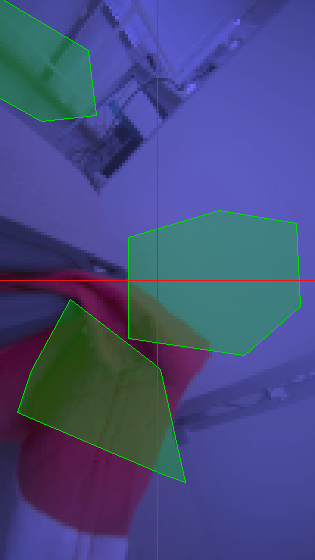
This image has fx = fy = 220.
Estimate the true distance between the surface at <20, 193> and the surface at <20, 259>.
Measured in 3D, the distance from the surface at <20, 193> to the surface at <20, 259> is 12.1 inches.

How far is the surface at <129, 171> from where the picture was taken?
By my estimate, the surface at <129, 171> is 37.9 inches from the camera.

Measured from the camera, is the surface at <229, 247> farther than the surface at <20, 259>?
yes

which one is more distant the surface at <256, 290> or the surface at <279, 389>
Comparing the surface at <279, 389> and the surface at <256, 290>, the more distant object is the surface at <256, 290>.

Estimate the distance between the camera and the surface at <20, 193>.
The camera is separated from the surface at <20, 193> by 12.0 inches.

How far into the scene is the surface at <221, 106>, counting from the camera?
By my estimate, the surface at <221, 106> is 29.4 inches from the camera.

